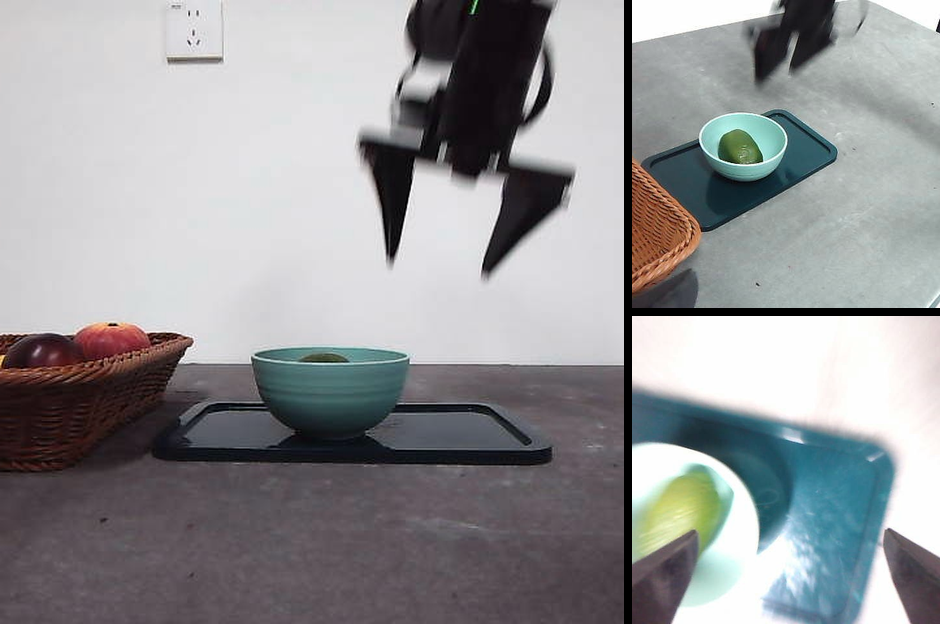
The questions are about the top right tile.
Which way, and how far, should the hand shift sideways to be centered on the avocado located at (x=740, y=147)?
Left by 13.2 cm
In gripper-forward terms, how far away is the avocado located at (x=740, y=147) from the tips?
39.8 cm
